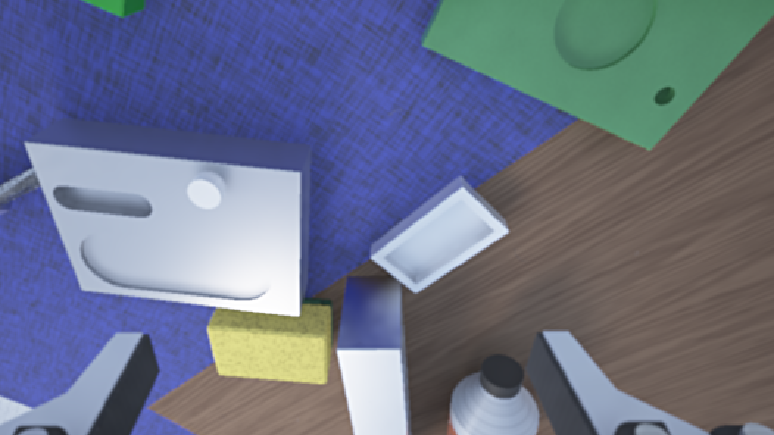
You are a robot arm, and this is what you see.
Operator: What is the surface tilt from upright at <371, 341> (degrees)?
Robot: 1°.
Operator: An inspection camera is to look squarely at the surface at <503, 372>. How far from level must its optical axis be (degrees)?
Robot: 0°.
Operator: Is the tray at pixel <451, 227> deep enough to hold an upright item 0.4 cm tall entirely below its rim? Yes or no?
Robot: Yes.
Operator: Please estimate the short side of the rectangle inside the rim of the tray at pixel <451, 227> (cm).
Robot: 3.3 cm.
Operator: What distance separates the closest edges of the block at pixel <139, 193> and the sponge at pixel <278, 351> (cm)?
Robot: 1.5 cm.
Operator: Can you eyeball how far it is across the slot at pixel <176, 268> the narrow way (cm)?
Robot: 4.7 cm.
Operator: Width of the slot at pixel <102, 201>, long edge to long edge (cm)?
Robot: 1.7 cm.
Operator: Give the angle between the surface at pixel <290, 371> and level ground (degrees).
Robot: 0°.
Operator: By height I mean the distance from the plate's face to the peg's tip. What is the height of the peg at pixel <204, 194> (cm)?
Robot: 1.0 cm.
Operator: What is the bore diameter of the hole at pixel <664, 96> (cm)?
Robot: 0.9 cm.
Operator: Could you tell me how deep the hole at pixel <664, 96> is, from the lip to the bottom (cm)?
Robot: 0.6 cm.
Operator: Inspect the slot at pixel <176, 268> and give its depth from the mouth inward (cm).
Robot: 0.3 cm.
